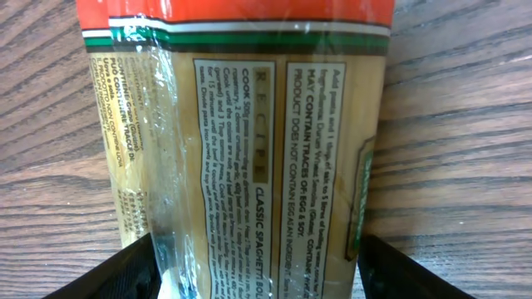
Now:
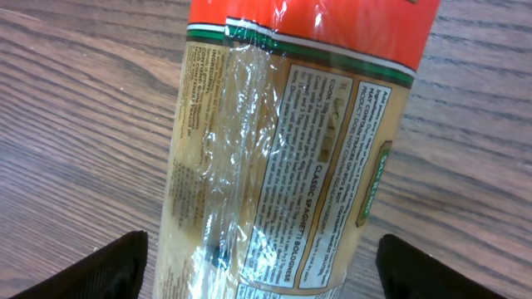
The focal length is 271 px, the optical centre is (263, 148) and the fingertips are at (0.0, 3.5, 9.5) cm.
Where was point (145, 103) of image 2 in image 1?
[93, 206]
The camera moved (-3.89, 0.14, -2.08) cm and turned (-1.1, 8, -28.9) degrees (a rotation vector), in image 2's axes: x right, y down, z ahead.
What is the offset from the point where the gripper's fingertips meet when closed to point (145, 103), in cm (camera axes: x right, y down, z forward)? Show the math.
Same point in image 1: (93, 206)
Lens distortion: small
With the camera's turn undone = (93, 206) rotated by (1.1, -8, 28.9) degrees = (30, 98)
Disparity in x = 30 - 145 = -115 px
Pixels from centre = 30 - 263 = -233 px
Depth = (focal length × move right - pixels from centre × move ahead) / disparity = (271 × (-3.89) - (-233) × (-2.08)) / (-115) = (-1054.19 - 484.64) / (-115) = -1538.83 / (-115) = 13.4 cm
Right of the camera = (x - centre x) × depth / focal length = (145 - 263) × 13.4 / 271 = -5.8 cm
Down from the camera = (y - centre y) × depth / focal length = (103 - 148) × 13.4 / 271 = -2.2 cm
Offset = (right, down, depth) - fingertips = (-5.8, -2.2, 13.4) - (0.0, 3.5, 9.5) = (-5.8, -5.7, 3.9) cm
Between the fingers? no
